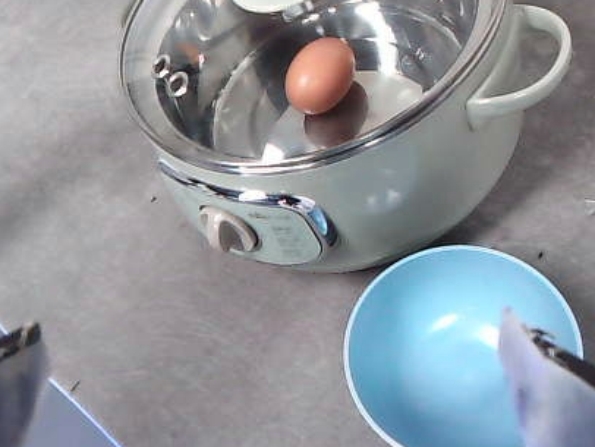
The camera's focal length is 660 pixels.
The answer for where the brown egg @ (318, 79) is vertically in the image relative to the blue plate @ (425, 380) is up.
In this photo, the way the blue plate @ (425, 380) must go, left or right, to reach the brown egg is left.
